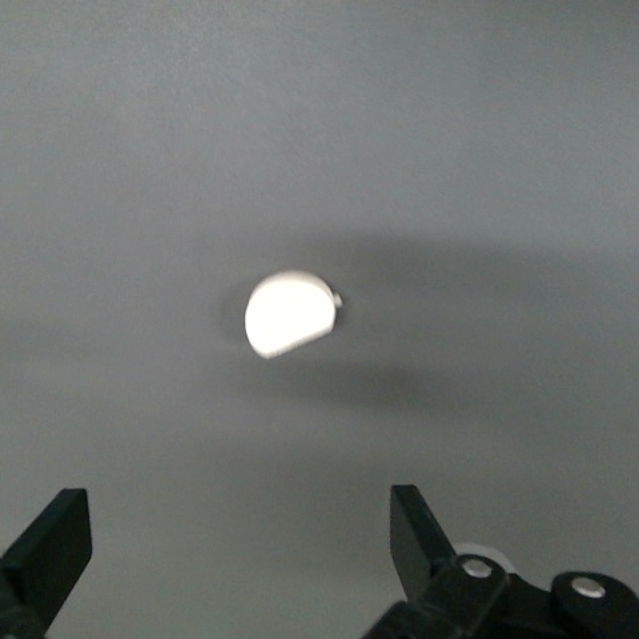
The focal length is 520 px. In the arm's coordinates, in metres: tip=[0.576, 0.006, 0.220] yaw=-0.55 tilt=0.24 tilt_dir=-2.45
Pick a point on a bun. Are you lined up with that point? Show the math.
Bun: at (289, 314)
Going straight down, the gripper lands at: (282, 323)
Gap right in the image ≈ 0.005 m
Gap up in the image ≈ 0.005 m
Image right, in the arm's axes = (cos(yaw), sin(yaw)) = (cos(-0.55), sin(-0.55)) = (0.853, -0.523)
Image up, in the arm's axes = (-sin(yaw), cos(yaw)) = (0.523, 0.853)
Move = gap right * image right + gap up * image up = 0.005 * (0.853, -0.523) + 0.005 * (0.523, 0.853) = (0.007, 0.002) m
New position = tip + move = (0.576, 0.006) + (0.007, 0.002) = (0.583, 0.008) m
Length of the move = sqrt(0.007^2 + 0.002^2) = 0.007 m
Lined up (within 0.02 m)? 0.007 < 0.02, so yes
